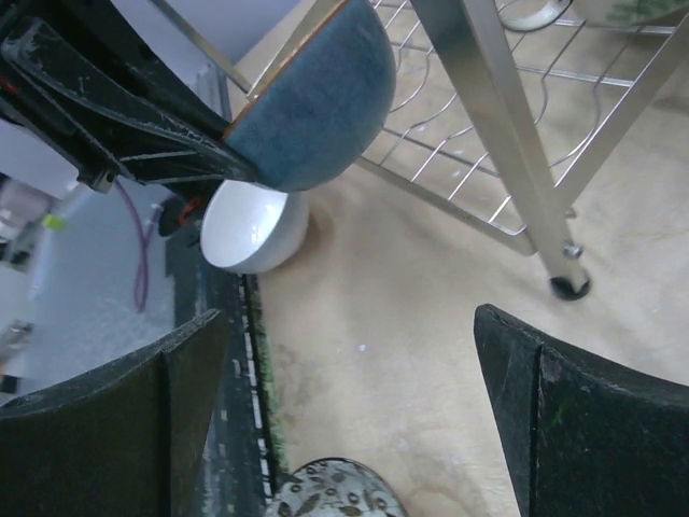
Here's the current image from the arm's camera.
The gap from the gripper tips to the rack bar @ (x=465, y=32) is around 9.2 centimetres.
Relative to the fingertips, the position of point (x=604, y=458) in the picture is lower.
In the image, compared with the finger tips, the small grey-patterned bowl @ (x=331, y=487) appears lower.
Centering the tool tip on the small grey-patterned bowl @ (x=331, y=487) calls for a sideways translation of 1.2 centimetres left.
